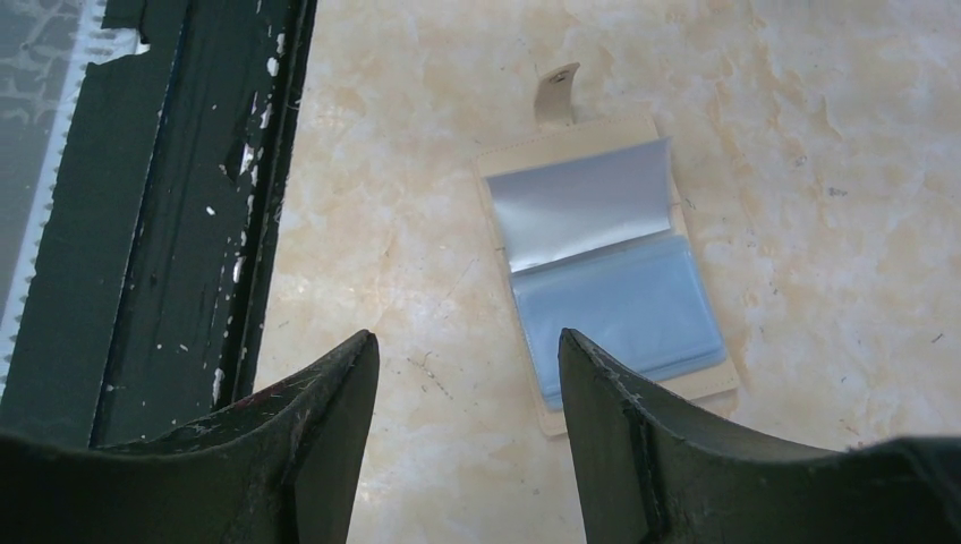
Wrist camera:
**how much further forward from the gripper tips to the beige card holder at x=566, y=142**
158 mm

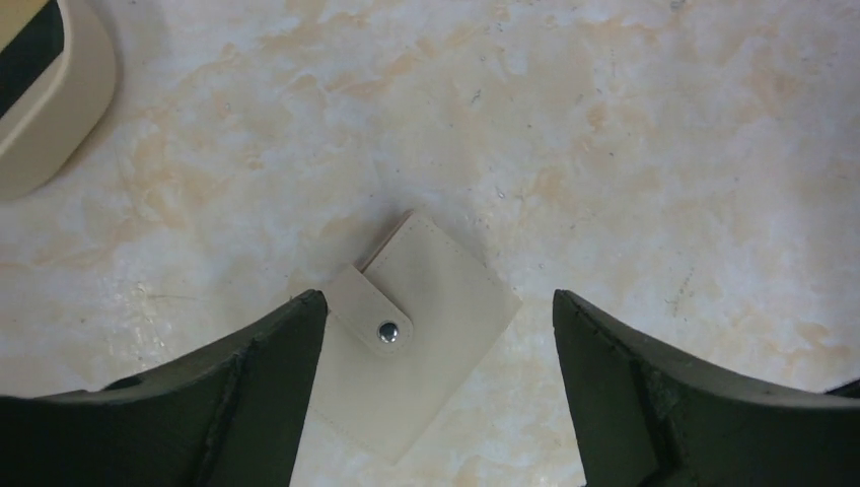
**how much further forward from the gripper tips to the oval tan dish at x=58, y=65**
64 mm

